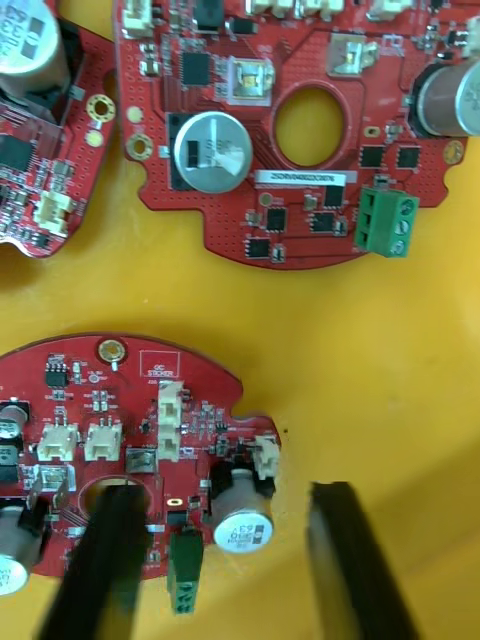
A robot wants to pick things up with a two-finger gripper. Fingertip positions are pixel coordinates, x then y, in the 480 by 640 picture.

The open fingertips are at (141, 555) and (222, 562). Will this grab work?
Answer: Yes

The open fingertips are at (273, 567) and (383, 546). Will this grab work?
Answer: No

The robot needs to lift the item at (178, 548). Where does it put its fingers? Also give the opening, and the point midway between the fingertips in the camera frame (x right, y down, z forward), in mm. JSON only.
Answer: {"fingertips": [[129, 555], [230, 565]], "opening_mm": 32, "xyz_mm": [-16, 79, 122]}

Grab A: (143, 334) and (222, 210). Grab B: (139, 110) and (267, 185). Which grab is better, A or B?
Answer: B

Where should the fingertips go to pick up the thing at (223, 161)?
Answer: [[124, 154], [284, 149]]

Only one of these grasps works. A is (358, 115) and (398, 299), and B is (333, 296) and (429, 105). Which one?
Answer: A

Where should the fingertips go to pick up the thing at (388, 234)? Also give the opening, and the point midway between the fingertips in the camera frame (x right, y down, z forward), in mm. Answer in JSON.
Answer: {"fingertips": [[326, 220], [428, 218]], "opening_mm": 31, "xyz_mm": [41, -25, 108]}

